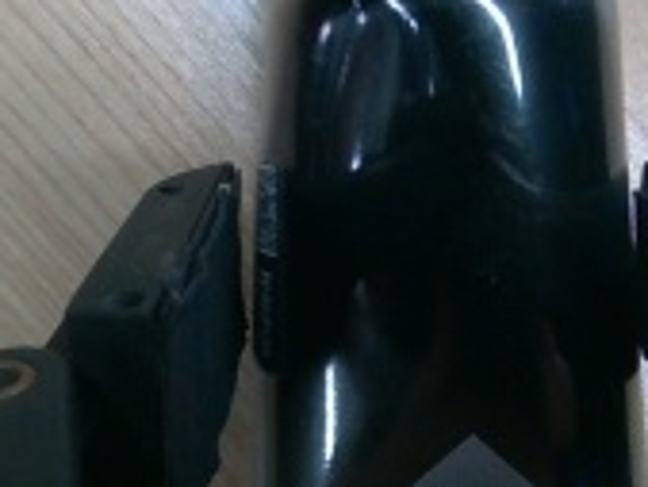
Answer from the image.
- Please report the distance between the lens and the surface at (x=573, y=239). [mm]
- Approx. 81 mm.
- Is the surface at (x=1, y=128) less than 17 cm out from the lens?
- Yes.
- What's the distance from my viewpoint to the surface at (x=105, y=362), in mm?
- Approx. 71 mm.
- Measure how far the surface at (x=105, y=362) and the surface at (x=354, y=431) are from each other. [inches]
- Approx. 1.0 in.
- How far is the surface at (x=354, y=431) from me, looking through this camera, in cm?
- Approx. 8.3 cm.
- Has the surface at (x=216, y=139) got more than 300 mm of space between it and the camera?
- No.
